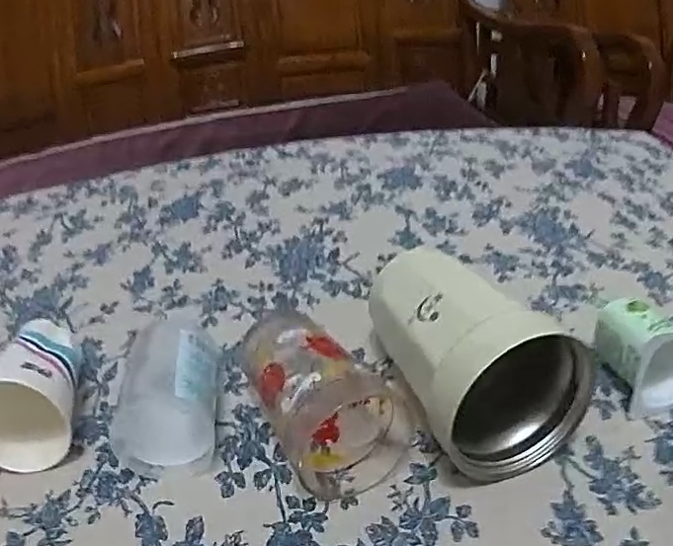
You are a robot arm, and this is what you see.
Query: Give the pixel coordinates of a carved wooden bench.
Result: <267, 7>
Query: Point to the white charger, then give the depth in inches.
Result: Not in the image.
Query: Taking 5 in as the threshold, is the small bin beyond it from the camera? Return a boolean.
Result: Not in frame.
Query: Locate the cream steel tumbler with one point.
Result: <479, 362>
Query: Now find how far the point at <584, 489> is from the point at <426, 269>.
Result: 6.2 in.
Query: Locate the paper cup and estimate the distance from the camera (inches).
Result: <25, 397>, 12.2 in
